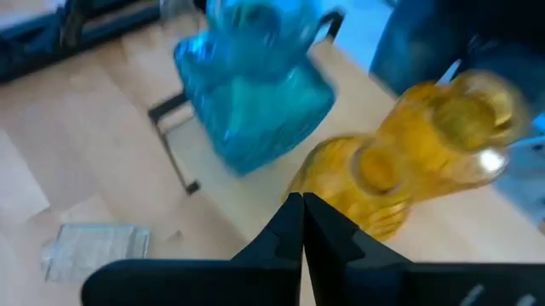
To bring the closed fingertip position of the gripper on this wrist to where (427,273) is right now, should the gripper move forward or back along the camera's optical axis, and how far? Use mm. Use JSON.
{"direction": "back", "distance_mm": 75}

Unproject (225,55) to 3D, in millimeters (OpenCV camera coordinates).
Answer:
(-23, -47, 128)

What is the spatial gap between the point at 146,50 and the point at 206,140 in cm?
29.6

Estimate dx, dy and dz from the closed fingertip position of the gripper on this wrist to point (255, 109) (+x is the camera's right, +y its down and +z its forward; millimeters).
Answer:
(-19, -42, 26)

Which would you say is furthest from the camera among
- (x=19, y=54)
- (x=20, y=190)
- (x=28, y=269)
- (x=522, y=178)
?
(x=522, y=178)

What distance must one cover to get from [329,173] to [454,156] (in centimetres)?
7.0

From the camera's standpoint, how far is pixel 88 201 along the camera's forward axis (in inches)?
12.82

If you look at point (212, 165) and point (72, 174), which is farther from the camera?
point (72, 174)

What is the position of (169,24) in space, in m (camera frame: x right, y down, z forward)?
(-0.178, -0.222, 0.460)

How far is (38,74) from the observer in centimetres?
38.4

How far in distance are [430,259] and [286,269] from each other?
0.222m

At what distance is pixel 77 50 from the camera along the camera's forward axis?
402 mm

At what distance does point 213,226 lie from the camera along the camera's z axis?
1.103 feet

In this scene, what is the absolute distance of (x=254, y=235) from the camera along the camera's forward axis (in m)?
0.199

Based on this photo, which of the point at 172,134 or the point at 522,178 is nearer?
the point at 172,134

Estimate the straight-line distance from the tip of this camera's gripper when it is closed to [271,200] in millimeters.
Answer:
104

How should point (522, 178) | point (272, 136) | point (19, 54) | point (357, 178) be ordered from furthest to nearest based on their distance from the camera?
point (522, 178) > point (19, 54) > point (272, 136) > point (357, 178)

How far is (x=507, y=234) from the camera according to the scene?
229mm

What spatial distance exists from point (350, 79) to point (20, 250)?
39.3 centimetres

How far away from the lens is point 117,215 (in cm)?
32.4

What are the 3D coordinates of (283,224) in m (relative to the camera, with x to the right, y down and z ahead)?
(0.002, 0.019, 0.076)

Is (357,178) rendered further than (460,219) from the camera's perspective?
No

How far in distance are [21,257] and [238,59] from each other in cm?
33.9

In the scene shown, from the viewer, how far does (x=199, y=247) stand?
1.061 ft

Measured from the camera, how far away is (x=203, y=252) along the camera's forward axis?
0.322 m

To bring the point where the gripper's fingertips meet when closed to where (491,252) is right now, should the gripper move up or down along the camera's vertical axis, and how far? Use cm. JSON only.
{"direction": "down", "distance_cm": 5.9}

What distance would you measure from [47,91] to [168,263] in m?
0.466
